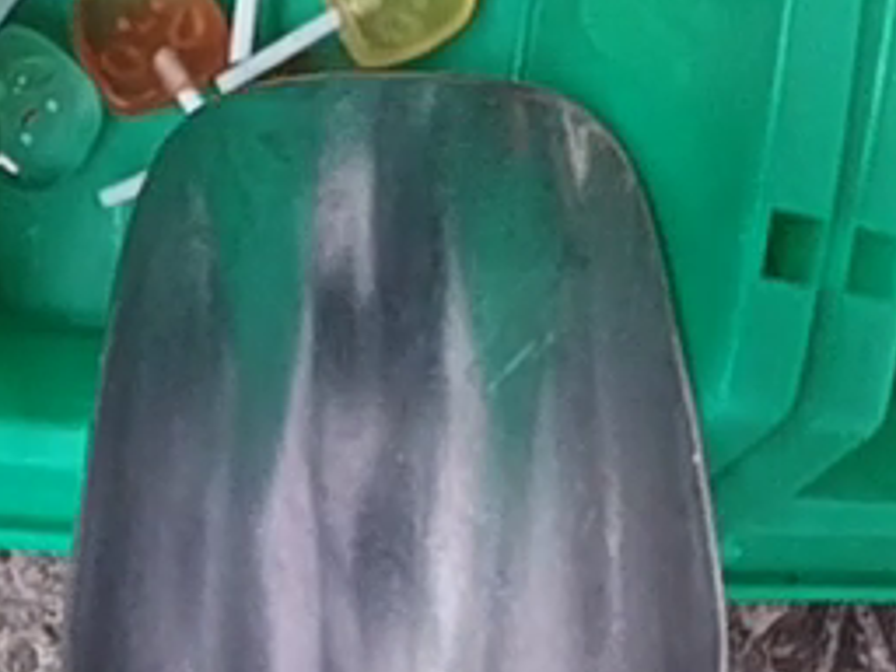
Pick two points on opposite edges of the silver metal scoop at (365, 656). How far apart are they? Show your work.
Physical size ≈ 5.4 cm
Opposite edges: (68, 656), (722, 656)
Apparent size = 722 - 68 = 654 px
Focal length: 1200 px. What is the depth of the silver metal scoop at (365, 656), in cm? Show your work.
Distance = focal length * physical size / apparent size = 1200 * 5.4 / 654 = 9.9 cm
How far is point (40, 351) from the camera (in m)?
0.158
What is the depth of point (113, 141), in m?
0.165
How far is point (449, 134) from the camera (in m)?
0.109
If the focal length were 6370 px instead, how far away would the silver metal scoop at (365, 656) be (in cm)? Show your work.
Distance = focal length * physical size / apparent size = 6370 * 5.4 / 654 = 52.6 cm
